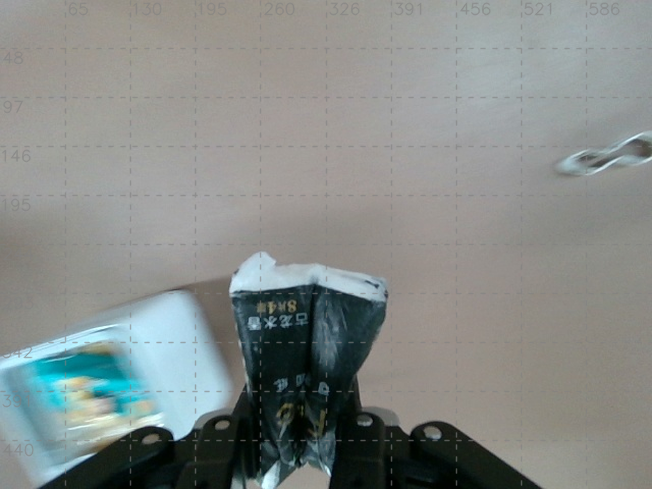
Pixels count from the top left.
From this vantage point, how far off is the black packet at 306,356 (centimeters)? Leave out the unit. 12
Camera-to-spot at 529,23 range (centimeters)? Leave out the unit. 33
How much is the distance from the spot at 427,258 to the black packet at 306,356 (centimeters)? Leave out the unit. 29
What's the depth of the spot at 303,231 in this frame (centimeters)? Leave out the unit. 40
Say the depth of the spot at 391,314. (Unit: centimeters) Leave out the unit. 41
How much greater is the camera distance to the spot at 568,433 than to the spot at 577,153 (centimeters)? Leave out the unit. 6
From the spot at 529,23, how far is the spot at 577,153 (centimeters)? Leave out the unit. 12
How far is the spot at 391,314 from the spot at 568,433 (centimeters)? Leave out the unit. 23
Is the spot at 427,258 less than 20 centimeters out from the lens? No
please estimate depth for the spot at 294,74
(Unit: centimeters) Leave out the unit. 37
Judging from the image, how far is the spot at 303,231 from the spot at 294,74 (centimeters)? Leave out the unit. 15
